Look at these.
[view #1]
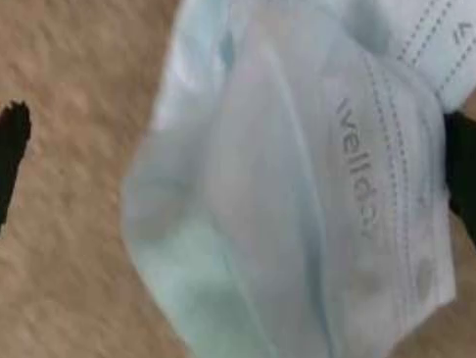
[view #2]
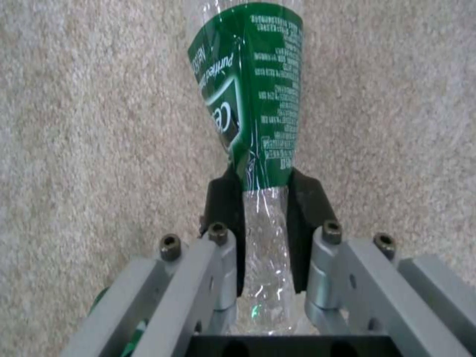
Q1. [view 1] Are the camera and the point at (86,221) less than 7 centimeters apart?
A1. No

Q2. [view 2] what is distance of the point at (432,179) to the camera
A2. 14.2 centimeters

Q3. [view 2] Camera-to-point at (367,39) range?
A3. 14.3 centimeters

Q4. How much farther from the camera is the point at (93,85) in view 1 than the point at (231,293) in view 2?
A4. 6.1 centimeters

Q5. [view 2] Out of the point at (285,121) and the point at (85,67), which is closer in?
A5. The point at (285,121)

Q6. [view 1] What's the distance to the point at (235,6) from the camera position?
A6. 12.5 centimeters

